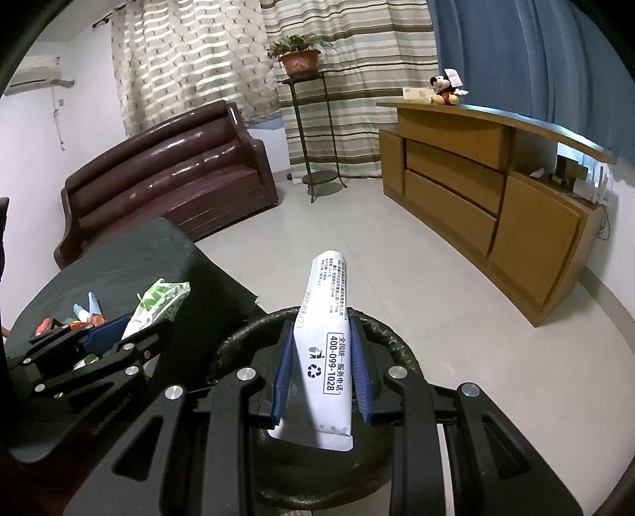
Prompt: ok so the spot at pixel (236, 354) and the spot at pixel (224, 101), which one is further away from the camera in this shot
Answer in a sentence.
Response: That's the spot at pixel (224, 101).

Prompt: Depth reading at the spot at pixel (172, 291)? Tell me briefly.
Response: 13 centimetres, roughly.

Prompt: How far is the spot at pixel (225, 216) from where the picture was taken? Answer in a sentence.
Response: The camera is 157 centimetres from the spot at pixel (225, 216).

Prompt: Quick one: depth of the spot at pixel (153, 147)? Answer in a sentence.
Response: The spot at pixel (153, 147) sits about 147 centimetres away.

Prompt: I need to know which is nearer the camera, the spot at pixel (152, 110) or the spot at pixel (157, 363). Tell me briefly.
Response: Closer: the spot at pixel (157, 363)

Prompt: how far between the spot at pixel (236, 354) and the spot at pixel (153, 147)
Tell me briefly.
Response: 208 centimetres

